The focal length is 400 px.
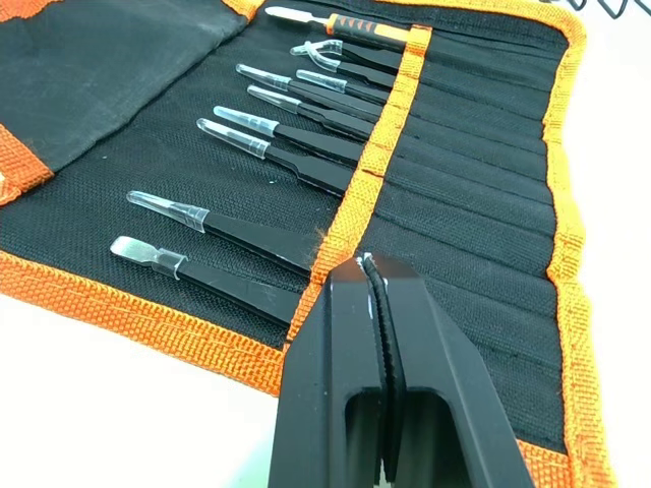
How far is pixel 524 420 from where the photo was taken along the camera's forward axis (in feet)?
0.286

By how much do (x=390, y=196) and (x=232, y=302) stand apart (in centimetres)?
6.0

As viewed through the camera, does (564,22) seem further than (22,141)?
Yes

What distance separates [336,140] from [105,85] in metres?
0.086

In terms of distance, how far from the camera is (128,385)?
0.290 feet

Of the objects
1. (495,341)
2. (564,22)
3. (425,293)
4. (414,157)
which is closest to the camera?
(425,293)

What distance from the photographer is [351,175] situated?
0.429 feet

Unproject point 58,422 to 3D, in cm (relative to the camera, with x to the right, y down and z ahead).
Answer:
(-5.6, 3.8, 8.3)

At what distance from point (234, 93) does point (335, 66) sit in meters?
0.048

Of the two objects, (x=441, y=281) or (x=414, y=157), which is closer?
(x=441, y=281)

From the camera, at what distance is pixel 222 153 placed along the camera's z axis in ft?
0.447

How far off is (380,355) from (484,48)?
0.597ft

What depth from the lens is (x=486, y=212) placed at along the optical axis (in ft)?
0.398

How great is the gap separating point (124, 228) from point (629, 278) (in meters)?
0.146

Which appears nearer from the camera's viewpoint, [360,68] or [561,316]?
[561,316]

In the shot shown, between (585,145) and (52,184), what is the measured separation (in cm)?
18.9

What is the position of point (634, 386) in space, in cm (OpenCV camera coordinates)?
(7.4, 3.5, 9.3)

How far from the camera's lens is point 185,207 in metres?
0.116

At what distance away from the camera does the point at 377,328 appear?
6.6cm

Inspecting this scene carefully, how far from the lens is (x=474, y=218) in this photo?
0.397 feet

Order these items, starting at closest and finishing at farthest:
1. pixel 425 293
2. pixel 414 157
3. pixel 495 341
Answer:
pixel 425 293 → pixel 495 341 → pixel 414 157

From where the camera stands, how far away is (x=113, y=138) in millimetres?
129

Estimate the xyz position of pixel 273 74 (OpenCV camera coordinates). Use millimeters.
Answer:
(-21, -69, 165)
